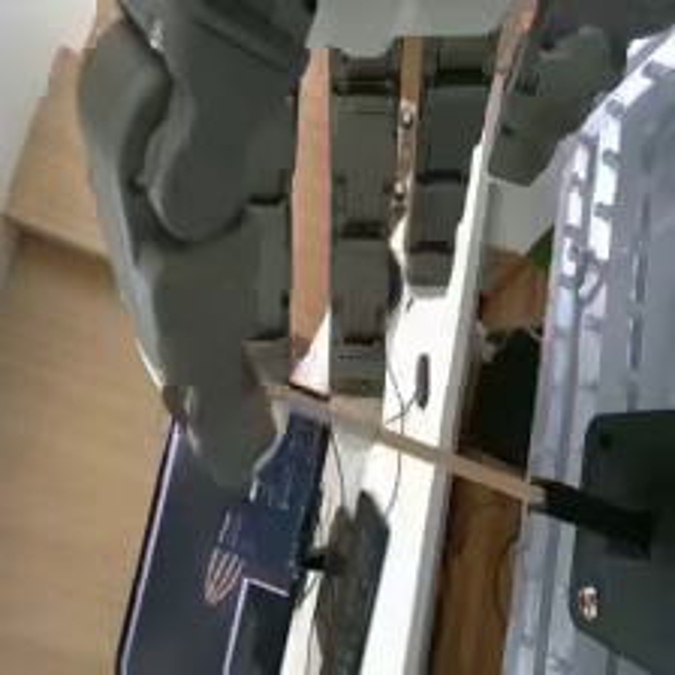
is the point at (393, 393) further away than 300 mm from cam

Yes.

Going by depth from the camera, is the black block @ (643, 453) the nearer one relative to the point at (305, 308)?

Yes.

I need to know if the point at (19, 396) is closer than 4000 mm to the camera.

Yes.

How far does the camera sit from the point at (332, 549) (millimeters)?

883 mm.

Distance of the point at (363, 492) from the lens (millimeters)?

759 mm.

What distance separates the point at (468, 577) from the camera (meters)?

1.683 m.

